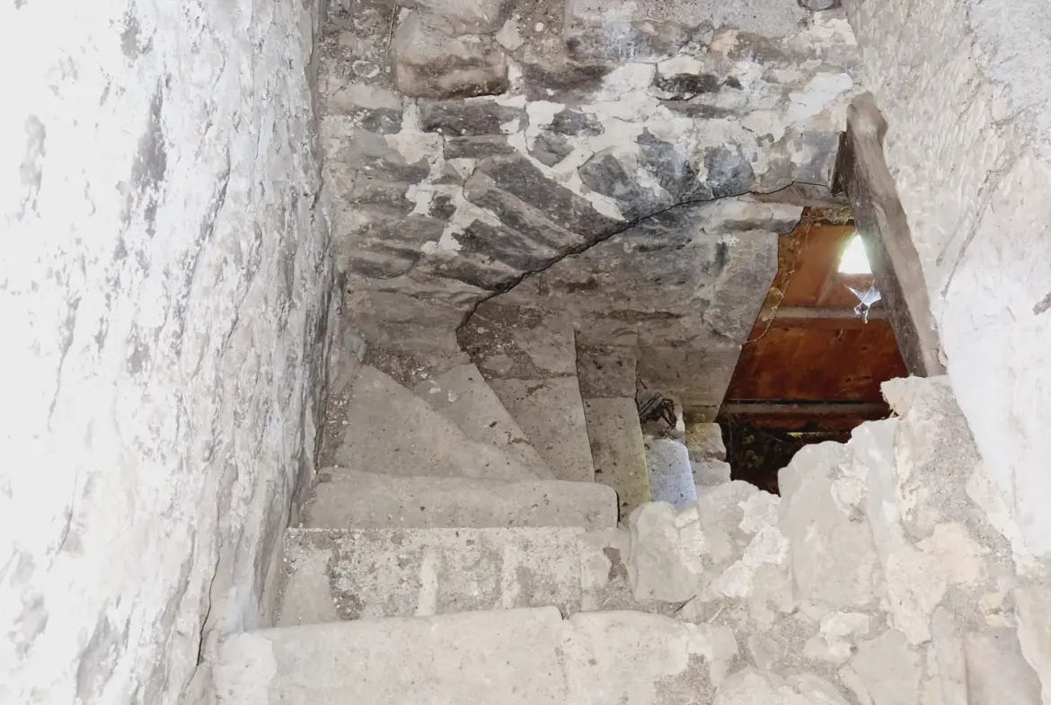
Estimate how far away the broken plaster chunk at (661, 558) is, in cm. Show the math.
Opposite edges: (665, 501), (665, 603)
True span ≈ 22.0 cm
Span in pixels = 603 - 501 = 102 px
Focal length ≈ 770 px
Depth = focal length × true span / span in pixels = 770 × 22.0 / 102 = 166.1 cm
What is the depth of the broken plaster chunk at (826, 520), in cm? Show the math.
Opposite edges: (804, 446), (847, 608)
True span ≈ 30.6 cm
Span in pixels = √((847 - 804)² + (608 - 446)²) = 168 px
Depth = focal length × true span / span in pixels = 770 × 30.6 / 168 = 140.2 cm
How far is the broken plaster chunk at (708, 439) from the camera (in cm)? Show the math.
Opposite edges: (685, 444), (724, 444)
True span ≈ 21.6 cm
Span in pixels = 724 - 685 = 39 px
Depth = focal length × true span / span in pixels = 770 × 21.6 / 39 = 426.5 cm
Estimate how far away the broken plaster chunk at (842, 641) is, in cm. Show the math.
Opposite edges: (855, 611), (820, 662)
True span ≈ 11.0 cm
Span in pixels = √((855 - 820)² + (662 - 611)²) = 62 px
Depth = focal length × true span / span in pixels = 770 × 11.0 / 62 = 136.6 cm
